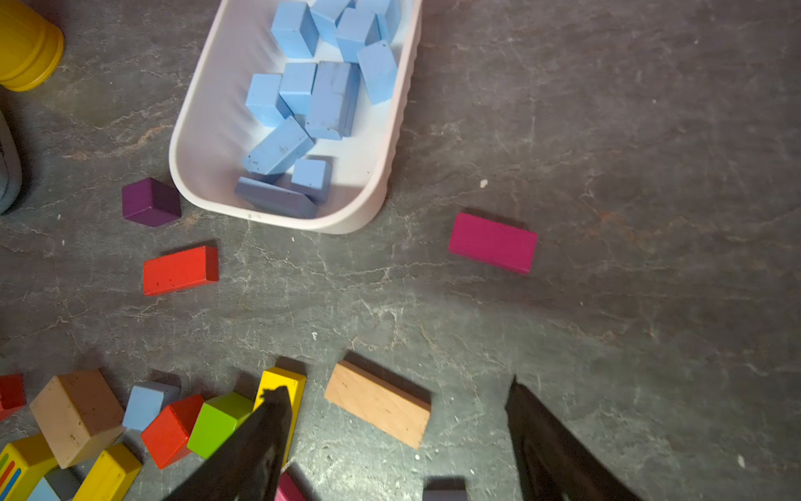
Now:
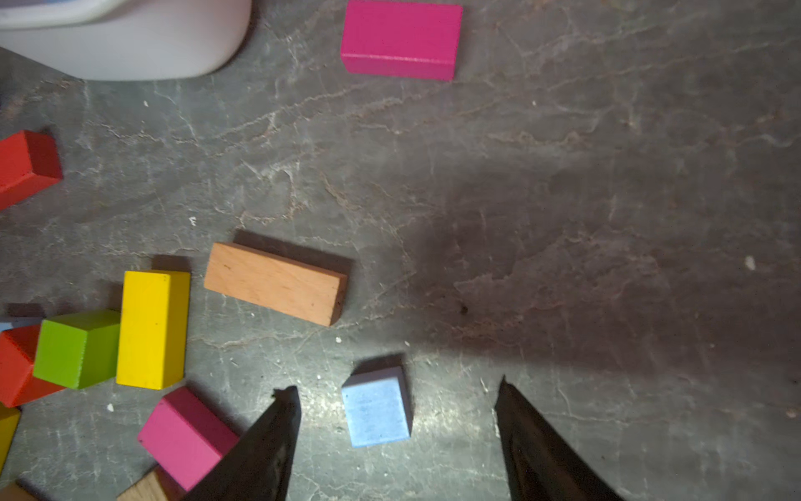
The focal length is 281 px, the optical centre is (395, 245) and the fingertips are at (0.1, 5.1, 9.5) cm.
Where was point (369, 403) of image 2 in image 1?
out of view
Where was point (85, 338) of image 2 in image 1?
[234, 425]
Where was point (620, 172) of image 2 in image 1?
[643, 369]
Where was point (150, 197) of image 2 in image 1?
[284, 309]
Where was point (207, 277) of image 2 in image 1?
[327, 389]
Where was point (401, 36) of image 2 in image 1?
[493, 245]
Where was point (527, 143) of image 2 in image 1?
[575, 331]
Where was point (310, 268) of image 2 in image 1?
[406, 398]
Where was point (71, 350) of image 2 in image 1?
[219, 432]
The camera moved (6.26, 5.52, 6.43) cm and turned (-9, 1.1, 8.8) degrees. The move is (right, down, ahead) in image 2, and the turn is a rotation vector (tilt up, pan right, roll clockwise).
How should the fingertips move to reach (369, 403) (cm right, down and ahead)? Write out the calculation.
Same point in image 1: out of view, so can't triangulate
Depth by eye ≈ 13.8 cm
Right of the camera ≈ -1.3 cm
Down from the camera ≈ 7.2 cm
From the fingertips = (right, down, depth) - fingertips = (-1.3, 7.2, 13.8) - (0.1, 5.1, 9.5) = (-1.4, 2.1, 4.3) cm
Between the fingers? no
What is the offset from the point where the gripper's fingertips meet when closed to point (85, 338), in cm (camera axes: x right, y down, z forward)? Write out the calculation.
Same point in image 1: (234, 425)
Lens distortion: small
With the camera's turn undone = (234, 425) rotated by (9, -1.1, -8.8) degrees = (265, 390)
Shift in x = 265 - 85 = 180 px
Pixels from centre = 265 - 395 = -130 px
Depth = (focal length * move right - pixels from centre * move ahead) / shift = (281 * 6.26 - (-130) * 6.43) / 180 = (1759.06 - (-835.9)) / 180 = 2594.96 / 180 = 14.4 cm
Right of the camera ≈ -15.9 cm
Down from the camera ≈ 4.5 cm
From the fingertips = (right, down, depth) - fingertips = (-15.9, 4.5, 14.4) - (0.1, 5.1, 9.5) = (-16.0, -0.6, 4.9) cm
Between the fingers? no
